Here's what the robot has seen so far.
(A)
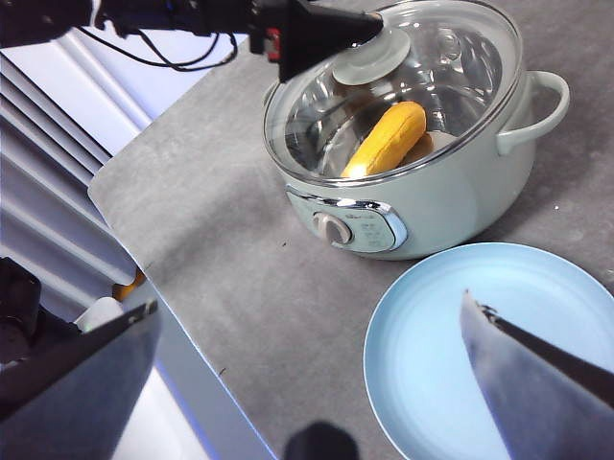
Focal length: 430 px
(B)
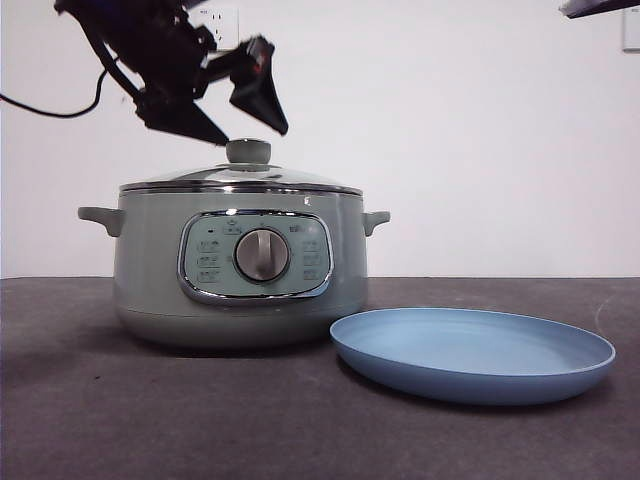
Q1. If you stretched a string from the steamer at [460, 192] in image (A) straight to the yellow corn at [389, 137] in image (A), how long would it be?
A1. Approximately 113 mm.

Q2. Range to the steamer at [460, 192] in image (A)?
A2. Approximately 348 mm.

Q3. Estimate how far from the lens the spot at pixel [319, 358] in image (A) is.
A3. Approximately 413 mm.

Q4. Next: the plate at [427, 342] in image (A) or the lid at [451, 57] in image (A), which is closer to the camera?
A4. The plate.

